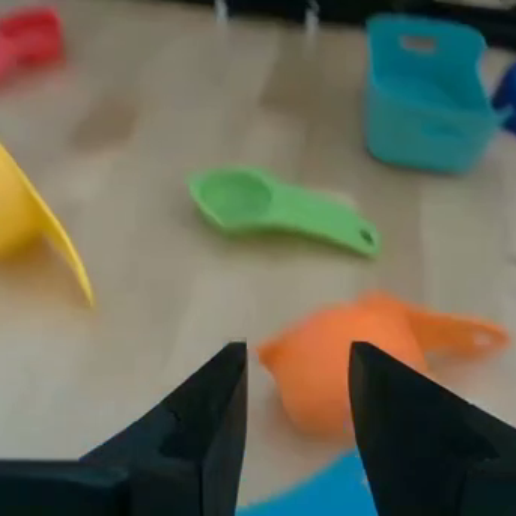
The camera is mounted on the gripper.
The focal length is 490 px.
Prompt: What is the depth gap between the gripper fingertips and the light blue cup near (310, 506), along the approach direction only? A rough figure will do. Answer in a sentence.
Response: It's 70 mm.

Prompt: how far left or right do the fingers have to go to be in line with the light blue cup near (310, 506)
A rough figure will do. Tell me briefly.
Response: 16 mm to the right or so.

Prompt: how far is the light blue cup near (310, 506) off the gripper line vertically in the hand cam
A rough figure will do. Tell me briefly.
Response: Roughly 113 mm down.

